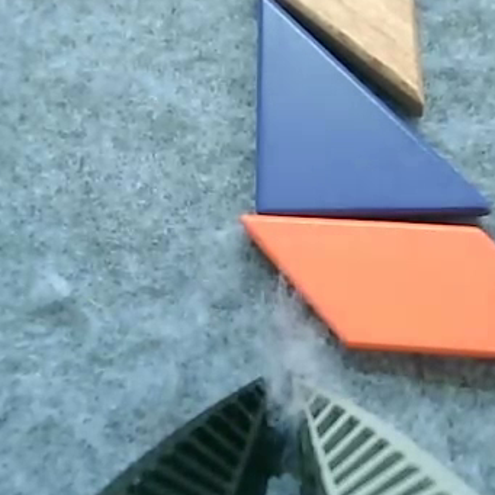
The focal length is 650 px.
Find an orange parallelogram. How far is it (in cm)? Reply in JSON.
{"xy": [420, 289], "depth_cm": 12.5}
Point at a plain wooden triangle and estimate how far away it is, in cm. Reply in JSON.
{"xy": [354, 7], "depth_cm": 13.3}
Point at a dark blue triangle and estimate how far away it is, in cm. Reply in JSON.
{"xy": [333, 137], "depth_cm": 13.1}
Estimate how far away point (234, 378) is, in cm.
13.5
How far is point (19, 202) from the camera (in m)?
0.14
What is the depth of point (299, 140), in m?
0.13
